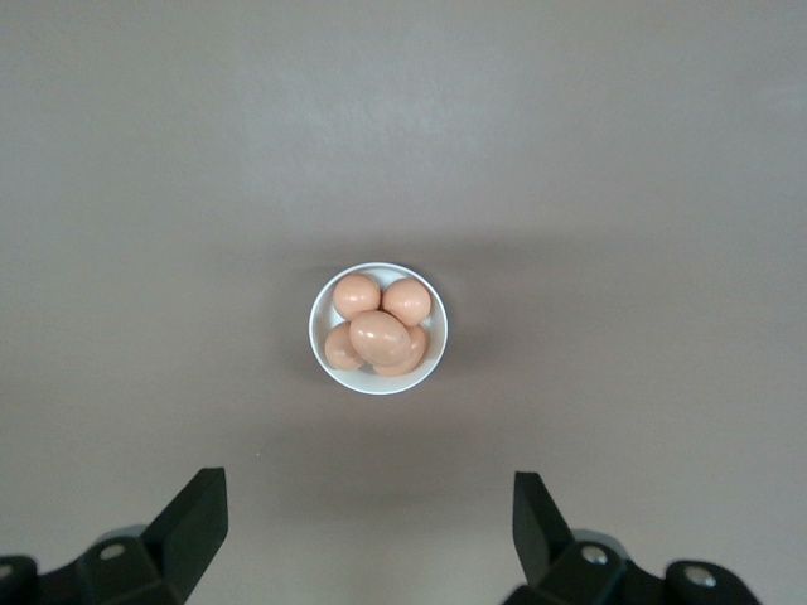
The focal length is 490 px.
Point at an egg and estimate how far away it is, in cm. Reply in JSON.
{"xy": [380, 337], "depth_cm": 39.2}
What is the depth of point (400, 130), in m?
0.423
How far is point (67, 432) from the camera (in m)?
0.488
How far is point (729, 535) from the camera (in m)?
0.536
